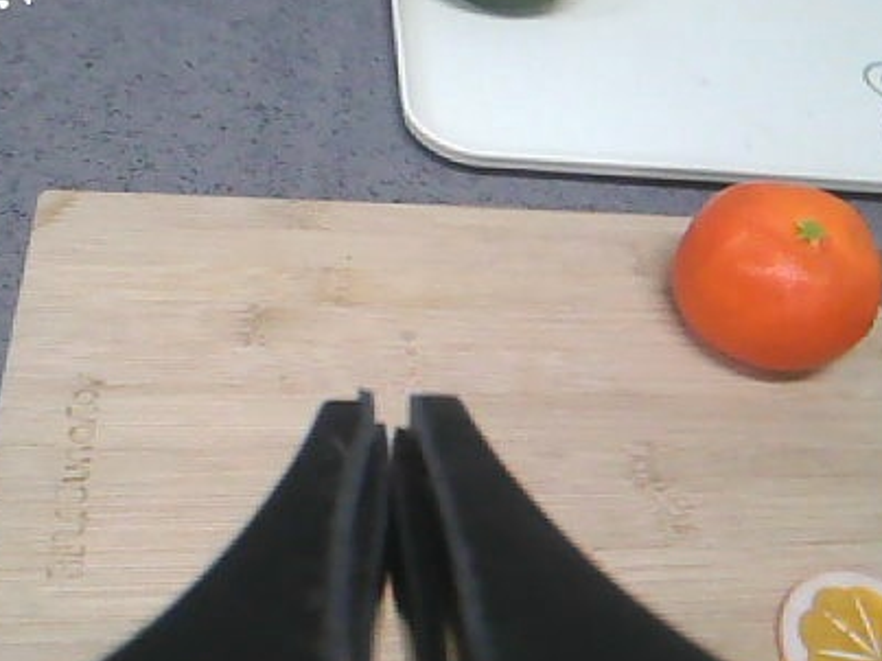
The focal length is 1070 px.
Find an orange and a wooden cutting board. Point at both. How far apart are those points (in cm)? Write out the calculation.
Orange: pixel (778, 261), depth: about 37.1 cm
Wooden cutting board: pixel (184, 327), depth: about 36.9 cm
Difference in the image plane: about 20.5 cm
Depth difference = 37.1 - 36.9 = 0.2 cm
Total distance = sqrt(difference in the image plane^2 + depth difference^2) = sqrt(20.5^2 + 0.2^2) = 20.5 cm
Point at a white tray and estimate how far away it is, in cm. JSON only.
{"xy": [784, 38], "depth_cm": 58.5}
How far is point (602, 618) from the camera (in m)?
0.073
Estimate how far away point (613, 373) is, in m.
0.388
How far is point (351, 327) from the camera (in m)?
0.382
